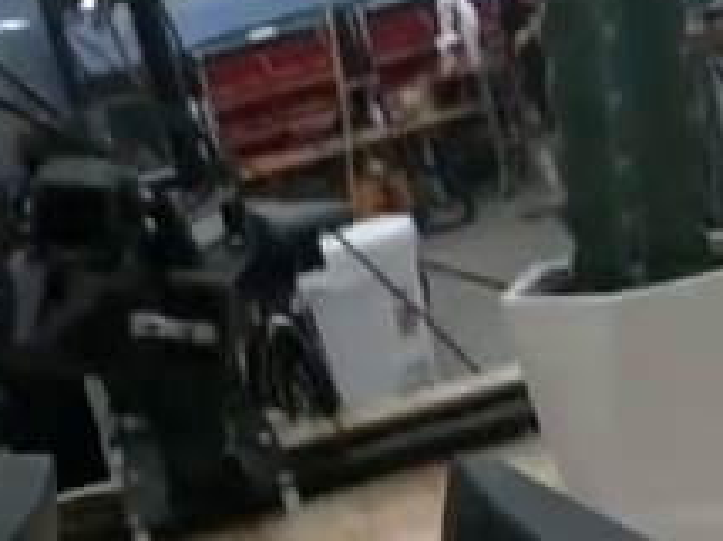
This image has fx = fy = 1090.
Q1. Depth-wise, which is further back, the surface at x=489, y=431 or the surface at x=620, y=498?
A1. the surface at x=489, y=431

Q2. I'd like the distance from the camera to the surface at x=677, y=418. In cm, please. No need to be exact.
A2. roughly 56 cm

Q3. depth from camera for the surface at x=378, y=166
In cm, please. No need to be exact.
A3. roughly 463 cm

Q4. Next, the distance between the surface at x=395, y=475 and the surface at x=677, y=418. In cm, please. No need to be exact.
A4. roughly 24 cm

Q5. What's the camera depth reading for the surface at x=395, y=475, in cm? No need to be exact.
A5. roughly 75 cm

